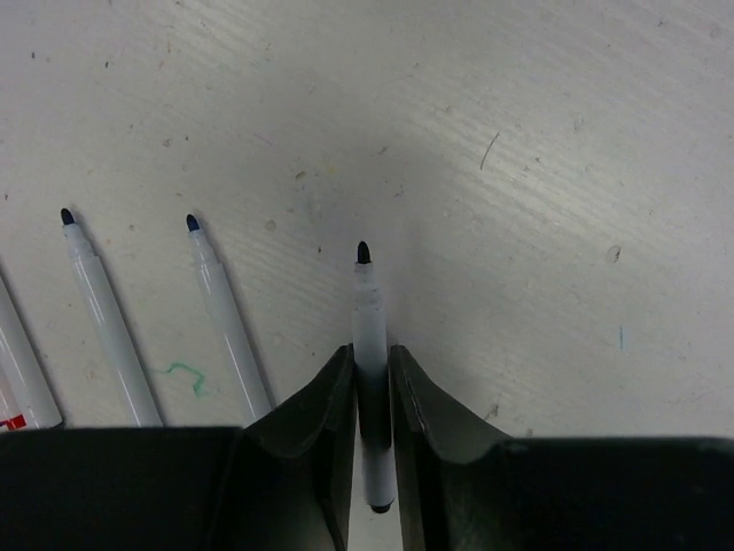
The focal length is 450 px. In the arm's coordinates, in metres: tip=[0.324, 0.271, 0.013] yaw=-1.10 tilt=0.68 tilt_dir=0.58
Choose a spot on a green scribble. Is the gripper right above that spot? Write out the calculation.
Green scribble: at (196, 387)
Where the gripper would land: (371, 336)
Error right in the picture ~ -0.064 m
Error up in the picture ~ -0.021 m
Picture right, in the arm's axes = (cos(yaw), sin(yaw)) = (cos(-1.10), sin(-1.10)) = (0.454, -0.891)
Picture up, in the arm's axes = (-sin(yaw), cos(yaw)) = (0.891, 0.454)
Move = error right * picture right + error up * picture up = -0.064 * (0.454, -0.891) + (-0.021) * (0.891, 0.454) = (-0.048, 0.047) m
New position = tip + move = (0.324, 0.271) + (-0.048, 0.047) = (0.276, 0.318) m
Distance to move = sqrt((-0.048)**2 + 0.047**2) = 0.067 m
Lined up (within 0.02 m)? 0.067 >= 0.02, so no
